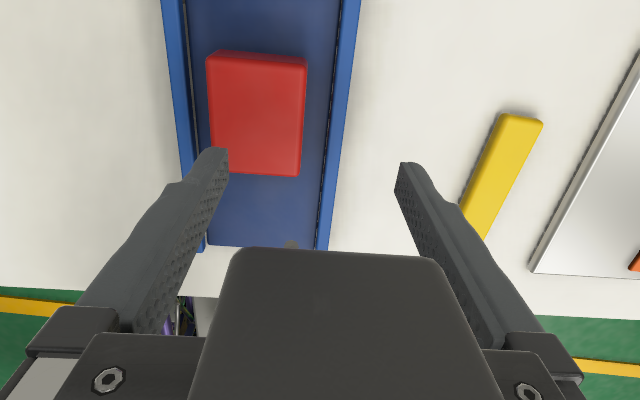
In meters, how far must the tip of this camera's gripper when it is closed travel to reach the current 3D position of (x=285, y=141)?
0.051

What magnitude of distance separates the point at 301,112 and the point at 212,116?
0.170 ft

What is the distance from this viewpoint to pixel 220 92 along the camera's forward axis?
195 mm

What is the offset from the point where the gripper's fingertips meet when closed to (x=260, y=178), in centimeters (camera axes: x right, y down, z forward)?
(-4.1, -0.2, 8.9)

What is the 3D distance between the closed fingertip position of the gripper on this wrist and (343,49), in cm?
8.3

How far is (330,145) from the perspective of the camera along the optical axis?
234 mm

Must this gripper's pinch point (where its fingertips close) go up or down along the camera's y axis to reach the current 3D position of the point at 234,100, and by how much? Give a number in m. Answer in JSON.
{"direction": "up", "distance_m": 0.042}

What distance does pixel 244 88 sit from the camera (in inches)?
7.65

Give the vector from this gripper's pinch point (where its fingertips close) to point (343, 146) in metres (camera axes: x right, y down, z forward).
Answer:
(0.020, -0.025, 0.088)

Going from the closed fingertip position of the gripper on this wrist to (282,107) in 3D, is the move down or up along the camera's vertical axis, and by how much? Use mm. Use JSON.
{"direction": "up", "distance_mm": 39}

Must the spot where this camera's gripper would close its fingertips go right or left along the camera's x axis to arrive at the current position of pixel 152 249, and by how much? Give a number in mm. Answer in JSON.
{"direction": "left", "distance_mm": 43}

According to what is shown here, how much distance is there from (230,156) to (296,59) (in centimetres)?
7.0

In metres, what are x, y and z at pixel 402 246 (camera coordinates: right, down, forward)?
(0.072, 0.041, 0.305)

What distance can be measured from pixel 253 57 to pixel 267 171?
0.067m

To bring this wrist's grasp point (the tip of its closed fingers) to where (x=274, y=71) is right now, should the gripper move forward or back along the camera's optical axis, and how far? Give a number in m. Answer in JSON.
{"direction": "forward", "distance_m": 0.022}

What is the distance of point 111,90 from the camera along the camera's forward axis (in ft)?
0.763

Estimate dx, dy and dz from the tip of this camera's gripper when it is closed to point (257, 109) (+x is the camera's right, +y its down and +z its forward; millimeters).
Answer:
(-33, -38, 32)

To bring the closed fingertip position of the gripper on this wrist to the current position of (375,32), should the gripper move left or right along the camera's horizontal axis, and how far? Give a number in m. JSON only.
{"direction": "right", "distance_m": 0.038}

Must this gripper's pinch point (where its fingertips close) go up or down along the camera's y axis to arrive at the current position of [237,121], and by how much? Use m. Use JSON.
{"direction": "up", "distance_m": 0.032}

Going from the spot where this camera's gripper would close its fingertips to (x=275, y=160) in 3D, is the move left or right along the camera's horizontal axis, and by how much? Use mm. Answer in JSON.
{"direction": "left", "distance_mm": 25}
